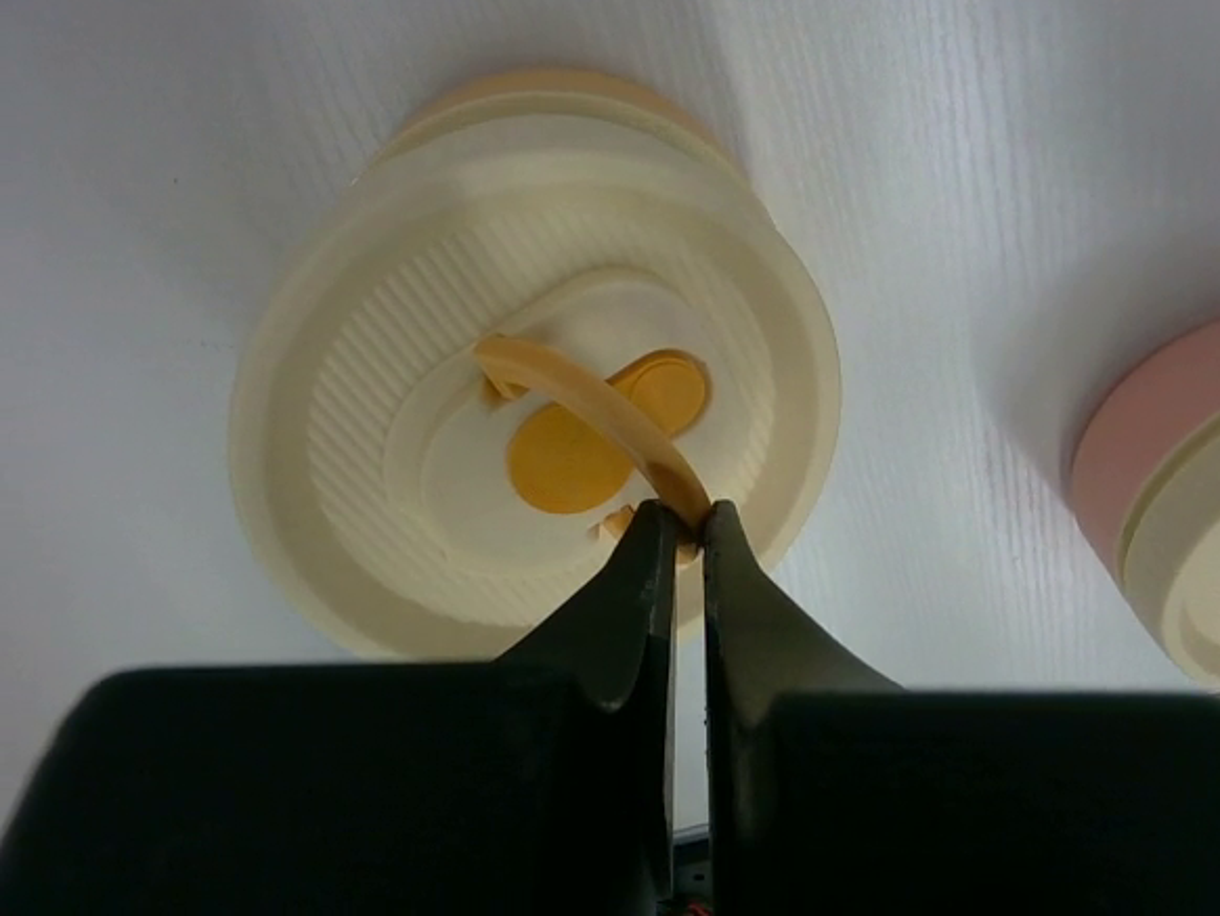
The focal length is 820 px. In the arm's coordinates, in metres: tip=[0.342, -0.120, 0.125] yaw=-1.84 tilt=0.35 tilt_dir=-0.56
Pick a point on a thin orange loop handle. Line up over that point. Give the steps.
Thin orange loop handle: at (598, 397)
Going straight down, the gripper lands at: (675, 447)
Error right in the image ≈ -0.015 m
Error up in the image ≈ 0.023 m
Image right, in the arm's axes = (cos(yaw), sin(yaw)) = (cos(-1.84), sin(-1.84)) = (-0.266, -0.964)
Image up, in the arm's axes = (-sin(yaw), cos(yaw)) = (0.964, -0.266)
Move = error right * image right + error up * image up = -0.015 * (-0.266, -0.964) + 0.023 * (0.964, -0.266) = (0.026, 0.008) m
Target = tip + move = (0.342, -0.120) + (0.026, 0.008) = (0.368, -0.112) m
Length of the move = sqrt(0.026^2 + 0.008^2) = 0.027 m
Already lined up (within 0.02 m)? 0.027 >= 0.02, so no
